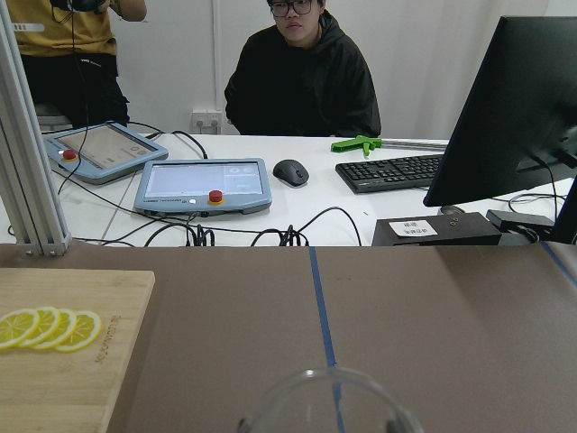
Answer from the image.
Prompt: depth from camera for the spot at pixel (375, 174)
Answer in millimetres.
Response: 1084

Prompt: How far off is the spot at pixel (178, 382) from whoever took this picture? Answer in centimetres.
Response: 45.8

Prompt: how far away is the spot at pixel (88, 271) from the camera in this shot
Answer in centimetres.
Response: 57.0

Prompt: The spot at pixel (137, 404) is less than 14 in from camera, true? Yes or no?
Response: no

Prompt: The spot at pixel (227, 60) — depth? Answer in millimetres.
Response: 2337

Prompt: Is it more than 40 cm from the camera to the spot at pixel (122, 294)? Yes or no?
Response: yes

